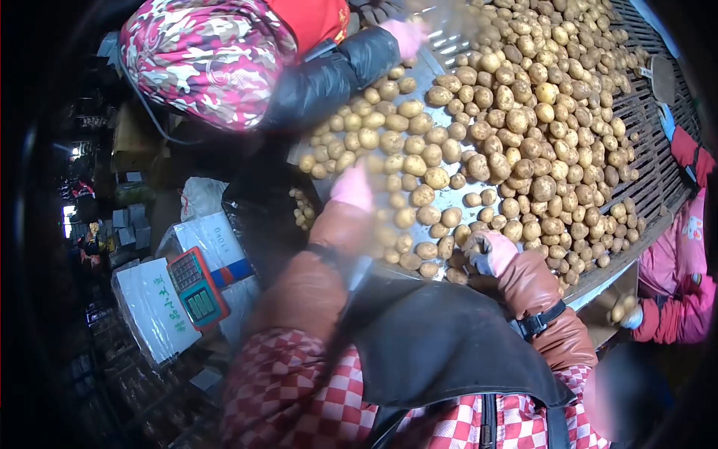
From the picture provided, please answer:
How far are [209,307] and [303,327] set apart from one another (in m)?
0.520

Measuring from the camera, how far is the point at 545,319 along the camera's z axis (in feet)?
0.937

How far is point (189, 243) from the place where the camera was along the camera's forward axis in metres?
0.675

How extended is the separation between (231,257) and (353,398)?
84.6 centimetres

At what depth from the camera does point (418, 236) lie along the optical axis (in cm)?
51.6

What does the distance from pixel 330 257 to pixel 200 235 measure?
0.693 meters

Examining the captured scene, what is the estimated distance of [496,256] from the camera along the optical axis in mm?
372

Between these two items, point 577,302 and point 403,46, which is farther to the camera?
point 577,302

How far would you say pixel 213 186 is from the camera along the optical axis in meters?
1.046

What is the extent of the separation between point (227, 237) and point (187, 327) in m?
0.475

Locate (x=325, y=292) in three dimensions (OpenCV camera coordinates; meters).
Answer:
(-0.073, 0.106, 0.343)

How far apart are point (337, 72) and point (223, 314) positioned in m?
0.748

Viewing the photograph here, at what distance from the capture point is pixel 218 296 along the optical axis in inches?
23.09

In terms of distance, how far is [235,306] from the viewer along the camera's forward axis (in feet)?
2.393

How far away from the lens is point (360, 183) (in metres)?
0.446

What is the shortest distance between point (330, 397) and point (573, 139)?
0.582 metres

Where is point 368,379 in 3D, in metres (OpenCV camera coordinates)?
(-0.004, 0.137, 0.169)

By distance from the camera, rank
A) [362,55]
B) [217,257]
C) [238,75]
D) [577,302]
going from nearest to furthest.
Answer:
1. [238,75]
2. [362,55]
3. [577,302]
4. [217,257]

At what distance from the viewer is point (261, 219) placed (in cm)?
81.1

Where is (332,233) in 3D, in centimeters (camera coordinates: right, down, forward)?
(-6.8, 1.5, 38.8)

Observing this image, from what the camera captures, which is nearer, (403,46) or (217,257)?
(403,46)

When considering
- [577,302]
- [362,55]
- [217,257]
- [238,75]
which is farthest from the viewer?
[217,257]
